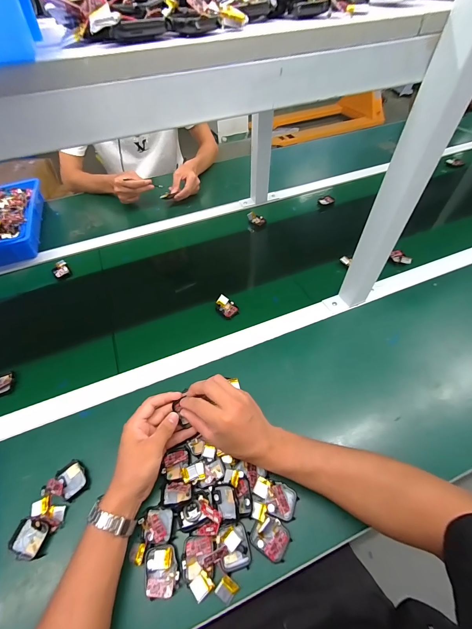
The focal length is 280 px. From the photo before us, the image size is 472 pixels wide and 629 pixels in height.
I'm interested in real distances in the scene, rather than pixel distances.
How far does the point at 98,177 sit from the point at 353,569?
3.627ft

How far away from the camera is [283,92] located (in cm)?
26.2

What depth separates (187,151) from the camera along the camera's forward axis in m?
1.06

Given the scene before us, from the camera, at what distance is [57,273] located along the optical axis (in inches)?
24.89

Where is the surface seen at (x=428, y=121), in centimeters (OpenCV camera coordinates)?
(21.8, -22.1, 31.6)

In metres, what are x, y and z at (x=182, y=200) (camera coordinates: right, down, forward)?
(-0.168, -0.352, 0.833)

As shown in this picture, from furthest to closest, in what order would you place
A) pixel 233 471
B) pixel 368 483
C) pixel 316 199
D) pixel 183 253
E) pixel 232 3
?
pixel 183 253, pixel 316 199, pixel 233 471, pixel 368 483, pixel 232 3

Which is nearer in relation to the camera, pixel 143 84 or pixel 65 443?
pixel 143 84

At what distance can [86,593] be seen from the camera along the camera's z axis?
0.29 meters

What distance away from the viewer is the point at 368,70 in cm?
27.8

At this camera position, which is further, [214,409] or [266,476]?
[266,476]

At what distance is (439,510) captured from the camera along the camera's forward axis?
0.30 metres

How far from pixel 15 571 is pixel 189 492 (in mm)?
222

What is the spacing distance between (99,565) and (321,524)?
0.850 ft

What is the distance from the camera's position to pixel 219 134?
2.36 metres

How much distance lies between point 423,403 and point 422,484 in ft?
0.54

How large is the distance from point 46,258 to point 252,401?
2.120ft

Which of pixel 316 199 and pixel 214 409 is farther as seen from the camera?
pixel 316 199

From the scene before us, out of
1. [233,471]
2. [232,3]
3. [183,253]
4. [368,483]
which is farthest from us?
[183,253]

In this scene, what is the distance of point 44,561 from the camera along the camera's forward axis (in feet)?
1.12

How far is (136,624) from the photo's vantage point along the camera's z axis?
12.09 inches

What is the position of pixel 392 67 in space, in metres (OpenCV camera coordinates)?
(0.162, -0.258, 0.285)

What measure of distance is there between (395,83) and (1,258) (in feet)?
2.67
